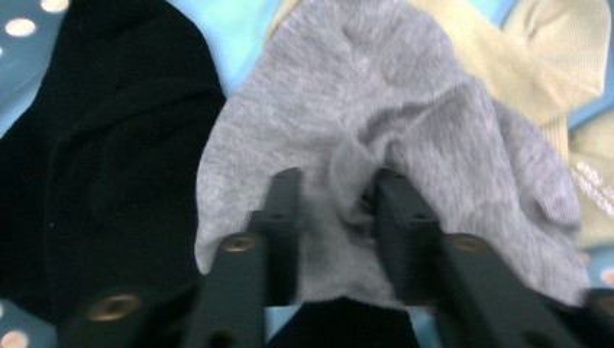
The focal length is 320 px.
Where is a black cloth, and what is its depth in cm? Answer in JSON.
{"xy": [339, 322], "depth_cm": 13.4}
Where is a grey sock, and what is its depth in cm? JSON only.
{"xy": [356, 100], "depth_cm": 10.4}
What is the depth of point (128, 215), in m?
0.123
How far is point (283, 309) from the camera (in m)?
0.142
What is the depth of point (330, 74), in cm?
10.8
